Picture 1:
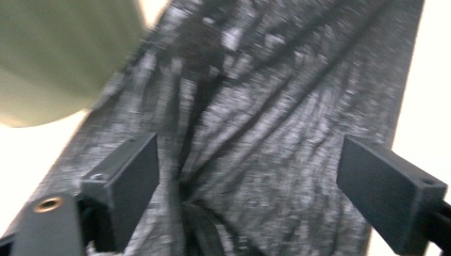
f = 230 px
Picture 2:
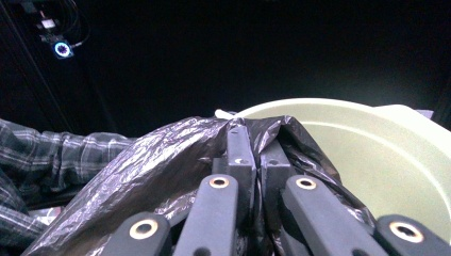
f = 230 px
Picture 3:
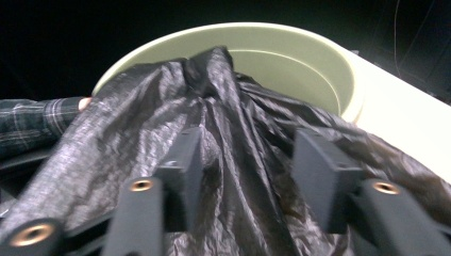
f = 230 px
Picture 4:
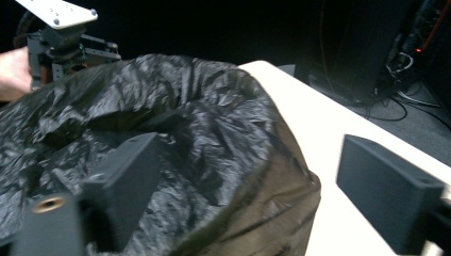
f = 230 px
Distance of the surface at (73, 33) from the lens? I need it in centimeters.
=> The camera is 30 cm from the surface at (73, 33).
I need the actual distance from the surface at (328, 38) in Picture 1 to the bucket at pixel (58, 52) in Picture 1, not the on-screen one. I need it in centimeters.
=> That's roughly 19 cm.
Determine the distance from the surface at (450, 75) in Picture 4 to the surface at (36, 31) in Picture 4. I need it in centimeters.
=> The distance is about 218 cm.
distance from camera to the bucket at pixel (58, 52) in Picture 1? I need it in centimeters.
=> It's roughly 14 cm from the lens.
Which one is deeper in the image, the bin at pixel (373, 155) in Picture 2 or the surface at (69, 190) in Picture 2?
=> The surface at (69, 190) in Picture 2 is deeper.
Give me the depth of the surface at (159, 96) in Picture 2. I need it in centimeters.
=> Estimated at 128 cm.
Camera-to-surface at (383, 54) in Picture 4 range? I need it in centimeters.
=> It's about 140 cm away.
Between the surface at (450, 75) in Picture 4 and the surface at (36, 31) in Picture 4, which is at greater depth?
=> Looks like the surface at (450, 75) in Picture 4.
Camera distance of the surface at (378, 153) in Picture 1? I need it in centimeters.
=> It's roughly 7 cm from the lens.
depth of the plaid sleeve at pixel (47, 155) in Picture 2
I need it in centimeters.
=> I'd say 44 cm.
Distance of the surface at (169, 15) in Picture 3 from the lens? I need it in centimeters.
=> It's about 110 cm away.
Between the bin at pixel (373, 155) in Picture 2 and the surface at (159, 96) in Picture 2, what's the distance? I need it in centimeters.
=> roughly 117 cm
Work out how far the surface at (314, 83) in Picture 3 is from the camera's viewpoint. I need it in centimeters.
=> Roughly 25 cm.
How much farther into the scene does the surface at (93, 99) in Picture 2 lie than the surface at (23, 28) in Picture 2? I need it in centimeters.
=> Close to 34 cm.
